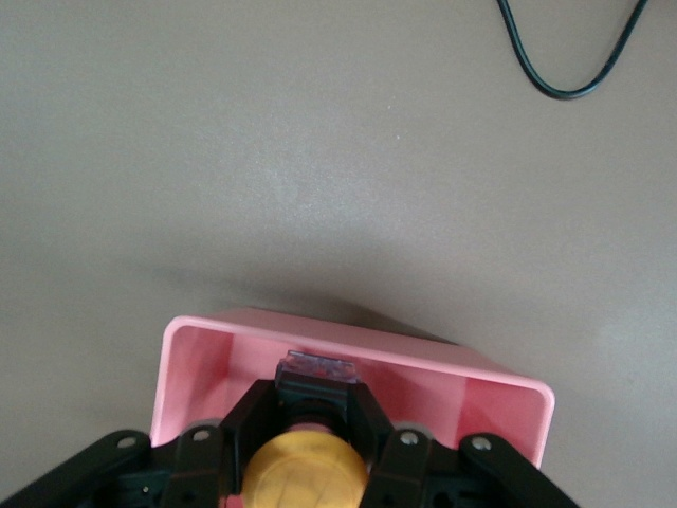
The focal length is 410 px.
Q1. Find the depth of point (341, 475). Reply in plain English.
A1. Roughly 4 inches from the viewpoint.

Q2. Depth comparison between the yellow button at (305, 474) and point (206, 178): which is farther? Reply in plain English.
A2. The farther one is point (206, 178).

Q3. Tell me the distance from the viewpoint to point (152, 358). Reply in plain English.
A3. About 9 inches from the camera.

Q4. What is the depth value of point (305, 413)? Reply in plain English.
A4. It's 5 inches away.

